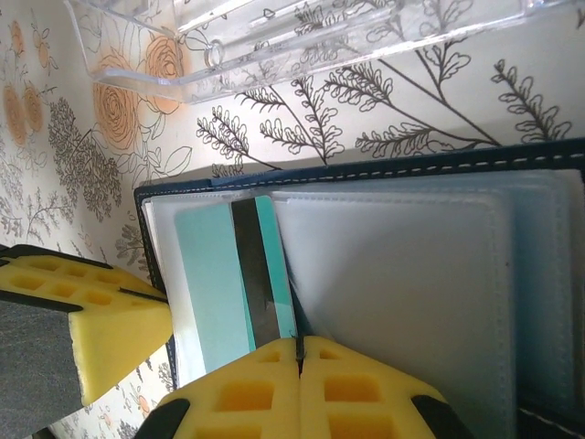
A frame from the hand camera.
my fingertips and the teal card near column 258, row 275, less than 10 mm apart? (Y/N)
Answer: N
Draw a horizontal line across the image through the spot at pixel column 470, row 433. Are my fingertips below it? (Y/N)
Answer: N
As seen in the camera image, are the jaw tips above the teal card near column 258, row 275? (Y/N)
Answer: N
